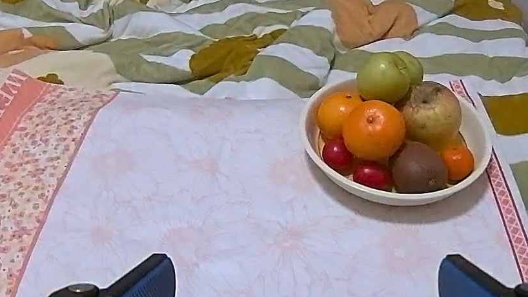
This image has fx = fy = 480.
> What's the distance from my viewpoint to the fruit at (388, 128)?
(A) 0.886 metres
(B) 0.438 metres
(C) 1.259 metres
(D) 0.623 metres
B
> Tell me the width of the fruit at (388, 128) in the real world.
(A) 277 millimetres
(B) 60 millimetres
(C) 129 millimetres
B
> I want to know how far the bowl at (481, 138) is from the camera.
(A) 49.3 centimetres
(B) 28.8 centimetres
A
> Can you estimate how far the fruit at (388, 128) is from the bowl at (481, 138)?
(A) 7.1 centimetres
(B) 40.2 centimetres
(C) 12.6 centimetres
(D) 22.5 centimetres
C
